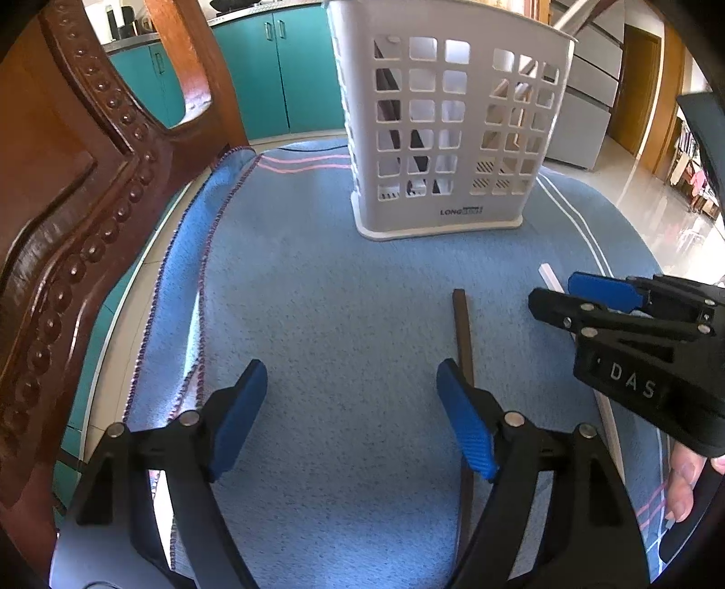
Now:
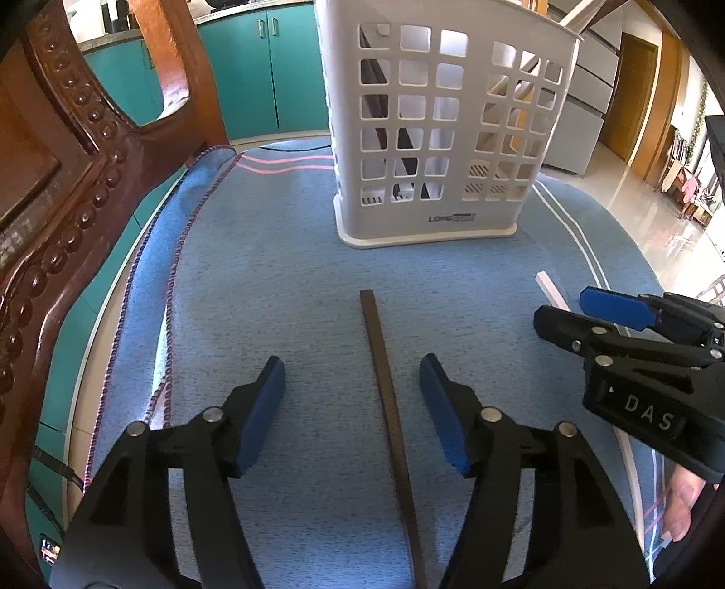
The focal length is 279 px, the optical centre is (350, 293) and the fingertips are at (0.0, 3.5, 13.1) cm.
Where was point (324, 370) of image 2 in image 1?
[349, 349]
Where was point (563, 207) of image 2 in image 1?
[566, 199]
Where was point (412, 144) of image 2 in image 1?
[423, 144]
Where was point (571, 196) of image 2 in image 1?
[575, 189]
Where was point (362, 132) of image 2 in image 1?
[378, 134]
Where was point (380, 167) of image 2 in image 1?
[395, 166]
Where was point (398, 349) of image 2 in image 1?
[415, 330]
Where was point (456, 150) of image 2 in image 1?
[464, 148]
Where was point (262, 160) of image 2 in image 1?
[281, 160]
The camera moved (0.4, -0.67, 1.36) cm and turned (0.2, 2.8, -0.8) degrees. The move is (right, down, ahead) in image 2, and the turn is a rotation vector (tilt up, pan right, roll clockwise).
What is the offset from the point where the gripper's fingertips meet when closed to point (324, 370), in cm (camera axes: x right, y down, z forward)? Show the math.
Same point in image 1: (349, 349)
Lens distortion: too large to triangulate
Depth by eye ≈ 12.2 cm
Right of the camera = (x - centre x) × depth / focal length = (324 - 350) × 12.2 / 279 = -1.1 cm
Down from the camera = (y - centre y) × depth / focal length = (370 - 293) × 12.2 / 279 = 3.4 cm
From the fingertips = (right, down, depth) - fingertips = (-1.1, 3.4, 12.2) - (0.0, 3.5, 13.1) = (-1.1, -0.1, -0.9) cm
Between the fingers? yes
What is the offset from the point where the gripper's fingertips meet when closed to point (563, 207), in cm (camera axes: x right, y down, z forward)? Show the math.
Same point in image 1: (566, 199)
Lens distortion: too large to triangulate
Depth by eye ≈ 19.0 cm
Right of the camera ≈ 19.3 cm
Down from the camera ≈ -7.8 cm
From the fingertips = (right, down, depth) - fingertips = (19.3, -7.8, 19.0) - (0.0, 3.5, 13.1) = (19.3, -11.3, 5.9) cm
Between the fingers? no
